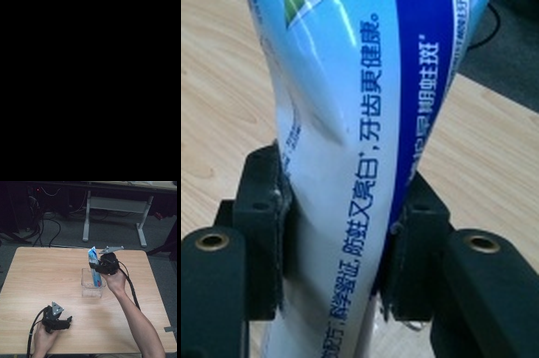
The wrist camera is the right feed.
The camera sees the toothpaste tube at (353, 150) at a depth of 72 mm.
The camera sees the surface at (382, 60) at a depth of 67 mm.
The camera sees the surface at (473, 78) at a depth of 1377 mm.
